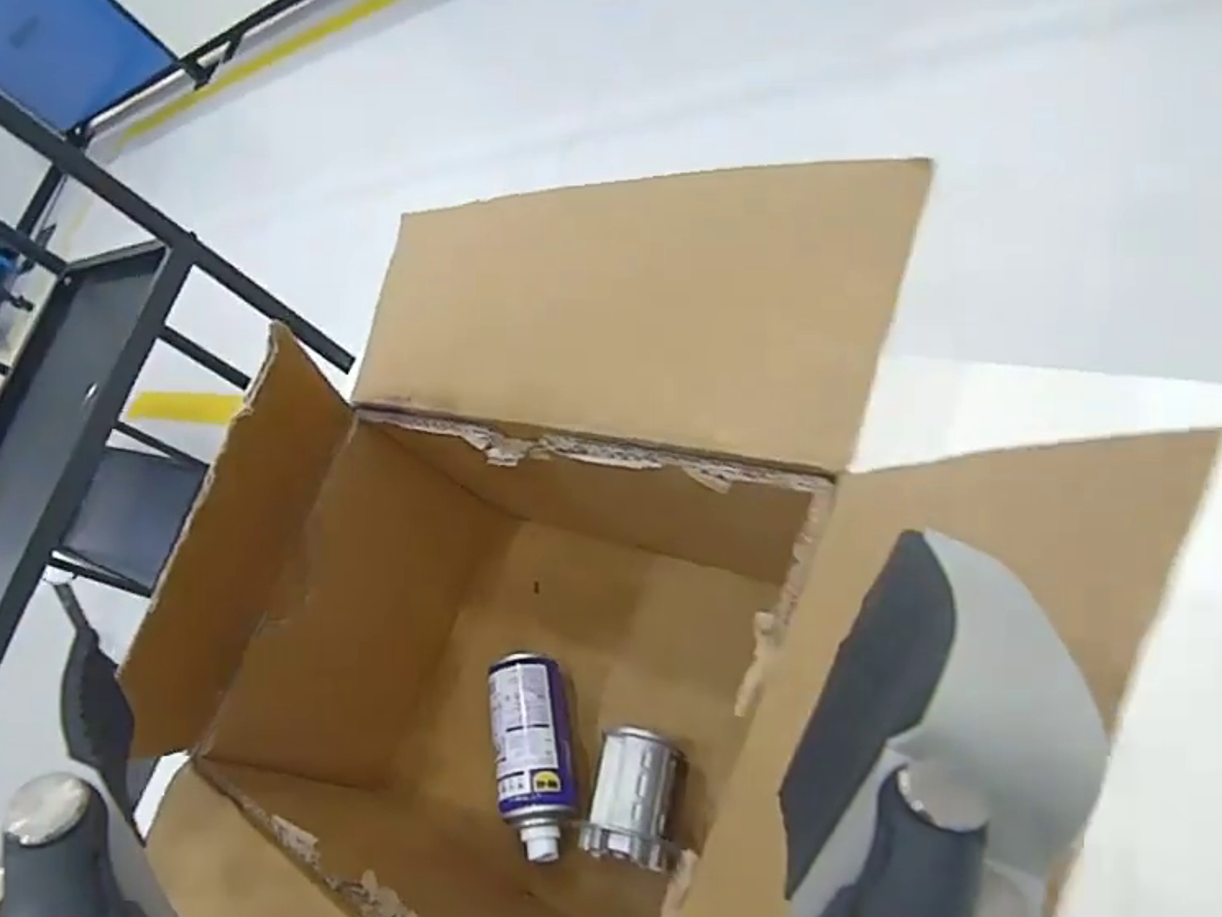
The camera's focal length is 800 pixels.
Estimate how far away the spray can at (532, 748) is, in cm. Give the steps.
Physical size ~ 11.3 cm
Edge pixels: (524, 652), (543, 862)
Apparent size = sqrt((543 - 524)**2 + (862 - 652)**2) = 211 px
Distance = focal length * physical size / apparent size = 800 * 11.3 / 211 = 42.8 cm
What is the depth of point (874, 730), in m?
0.083
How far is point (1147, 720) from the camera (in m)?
0.322
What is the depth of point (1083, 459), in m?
0.200
